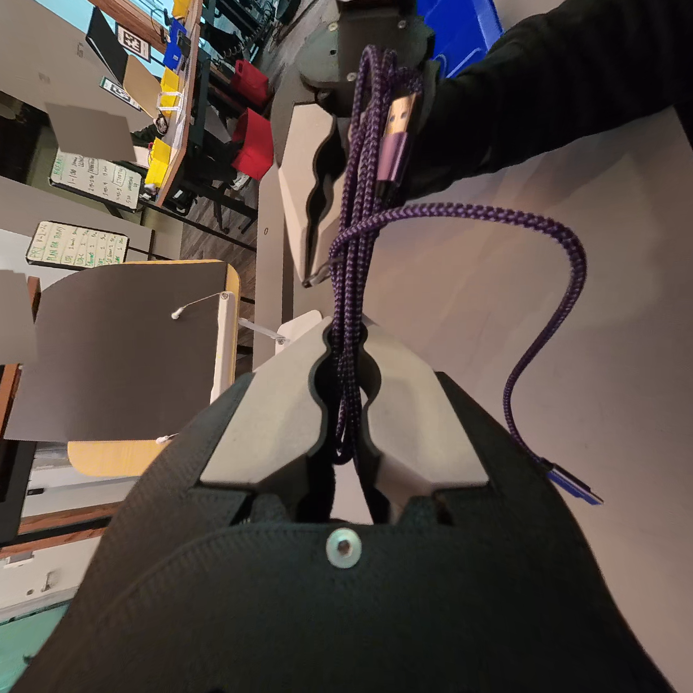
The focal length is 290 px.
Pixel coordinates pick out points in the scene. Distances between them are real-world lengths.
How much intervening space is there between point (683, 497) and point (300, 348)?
11.89 inches

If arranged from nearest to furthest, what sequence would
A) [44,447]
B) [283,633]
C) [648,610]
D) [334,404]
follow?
[283,633] < [334,404] < [648,610] < [44,447]

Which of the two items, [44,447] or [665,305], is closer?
[665,305]

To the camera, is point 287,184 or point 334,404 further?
point 287,184

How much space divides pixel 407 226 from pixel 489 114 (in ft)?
0.731

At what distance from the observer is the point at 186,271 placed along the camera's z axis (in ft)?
1.607

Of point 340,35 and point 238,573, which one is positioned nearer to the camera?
point 238,573

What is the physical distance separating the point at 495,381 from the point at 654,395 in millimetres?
118

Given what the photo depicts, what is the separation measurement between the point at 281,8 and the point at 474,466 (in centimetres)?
431.1

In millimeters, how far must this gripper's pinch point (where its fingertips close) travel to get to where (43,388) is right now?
596

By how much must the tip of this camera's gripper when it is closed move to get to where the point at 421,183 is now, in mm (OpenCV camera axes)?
(58, -112, 75)

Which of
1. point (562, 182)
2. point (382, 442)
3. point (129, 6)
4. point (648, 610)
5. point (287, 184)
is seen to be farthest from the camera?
point (129, 6)

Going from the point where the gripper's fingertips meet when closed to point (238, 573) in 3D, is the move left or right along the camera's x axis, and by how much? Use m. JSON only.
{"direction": "left", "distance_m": 0.017}

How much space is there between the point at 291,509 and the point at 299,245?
11.8 cm

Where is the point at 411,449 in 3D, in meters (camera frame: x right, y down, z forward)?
(0.016, 0.025, 0.070)

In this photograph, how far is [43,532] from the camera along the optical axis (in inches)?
53.60

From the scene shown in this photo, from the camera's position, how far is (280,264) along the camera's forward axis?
2.352ft

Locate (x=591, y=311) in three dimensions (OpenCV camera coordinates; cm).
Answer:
(22.3, -3.2, 26.4)

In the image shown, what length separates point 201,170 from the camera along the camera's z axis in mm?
2347

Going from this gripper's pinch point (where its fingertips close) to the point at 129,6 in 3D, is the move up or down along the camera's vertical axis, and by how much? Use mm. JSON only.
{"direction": "up", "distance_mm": 3518}

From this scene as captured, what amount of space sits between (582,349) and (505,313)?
78mm

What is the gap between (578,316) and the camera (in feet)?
0.889

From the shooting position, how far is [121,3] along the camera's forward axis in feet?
9.740

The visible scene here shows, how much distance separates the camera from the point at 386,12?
0.530ft

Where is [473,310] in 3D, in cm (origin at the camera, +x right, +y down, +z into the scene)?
(15.1, -4.3, 34.5)

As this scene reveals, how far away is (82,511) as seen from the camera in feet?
6.619

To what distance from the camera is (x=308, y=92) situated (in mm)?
165
